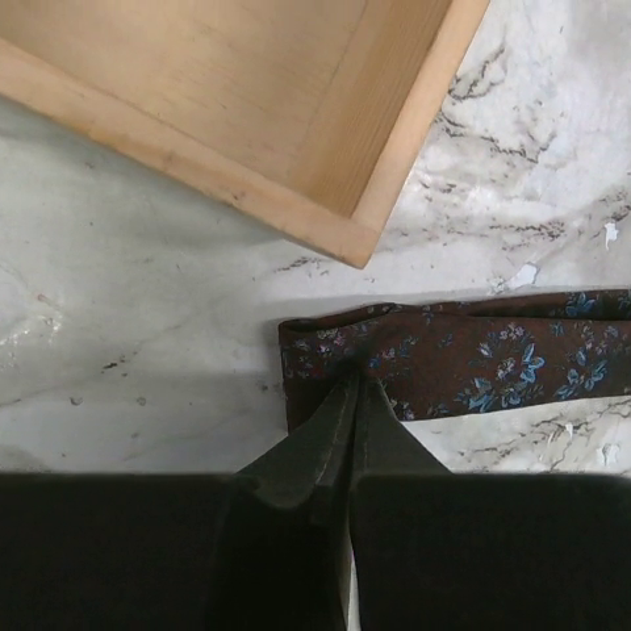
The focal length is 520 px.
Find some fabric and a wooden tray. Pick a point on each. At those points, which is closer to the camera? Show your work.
Fabric: pixel (505, 354), depth: about 16.7 cm
Wooden tray: pixel (292, 108), depth: about 12.6 cm
Depths: 12.6 < 16.7
Answer: wooden tray
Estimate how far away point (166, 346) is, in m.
0.130
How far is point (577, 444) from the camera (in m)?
0.208
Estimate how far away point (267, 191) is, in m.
0.079
